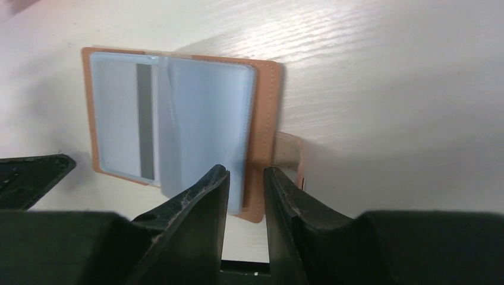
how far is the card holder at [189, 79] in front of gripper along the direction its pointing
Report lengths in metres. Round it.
0.06
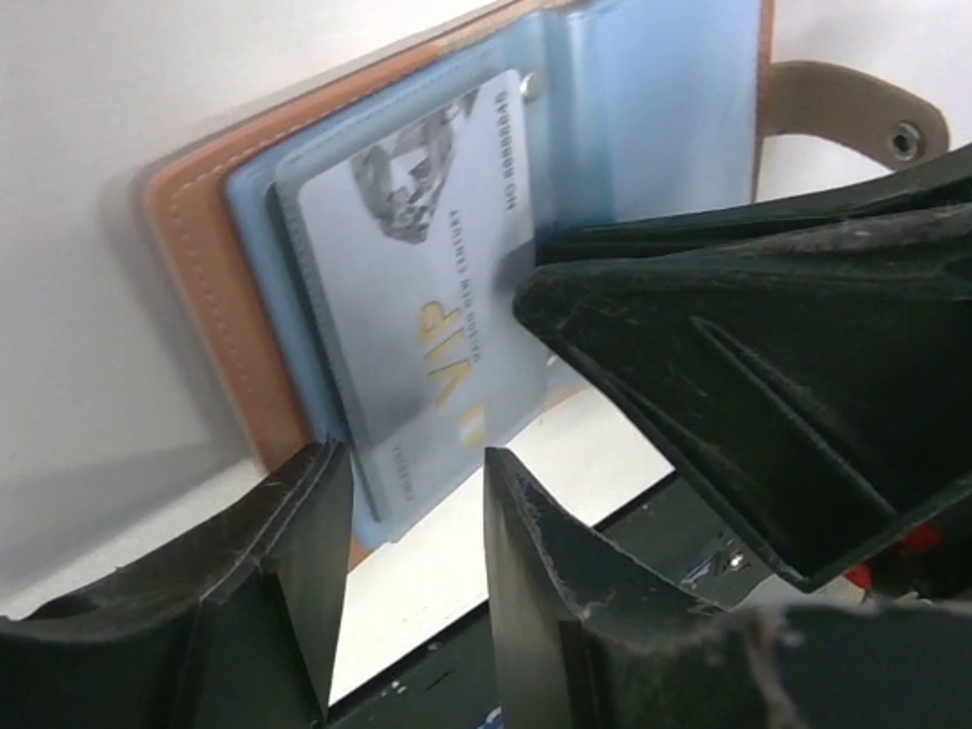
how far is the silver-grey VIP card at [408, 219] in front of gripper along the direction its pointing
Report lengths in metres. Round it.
0.03
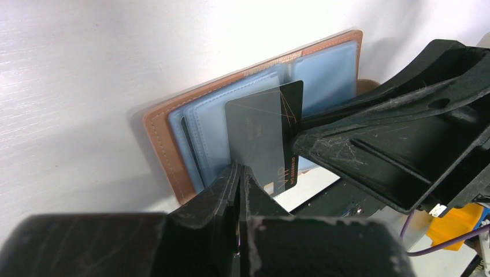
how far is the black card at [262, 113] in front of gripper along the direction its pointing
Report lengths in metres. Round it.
0.02
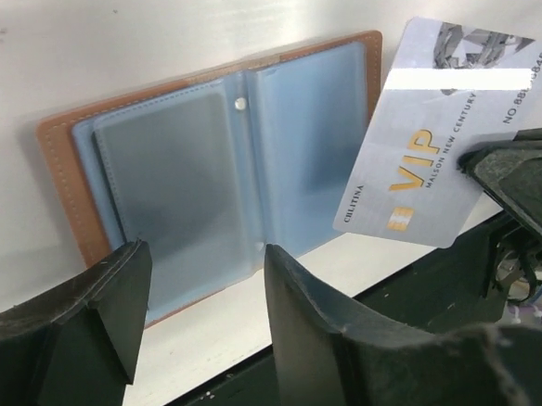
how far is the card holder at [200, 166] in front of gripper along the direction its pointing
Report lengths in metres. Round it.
0.04
